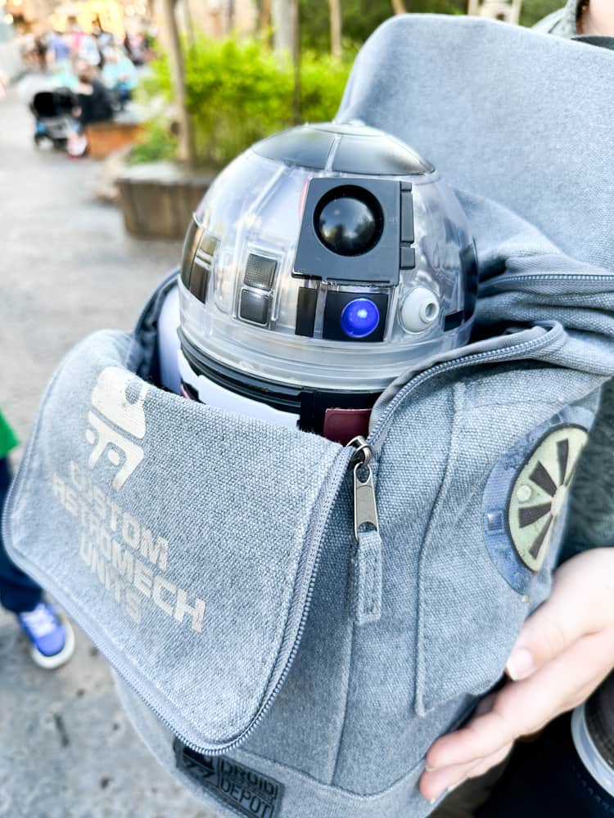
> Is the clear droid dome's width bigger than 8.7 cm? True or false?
true
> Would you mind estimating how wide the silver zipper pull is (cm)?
1.0
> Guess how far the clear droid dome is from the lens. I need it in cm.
45.7
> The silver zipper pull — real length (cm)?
5.3
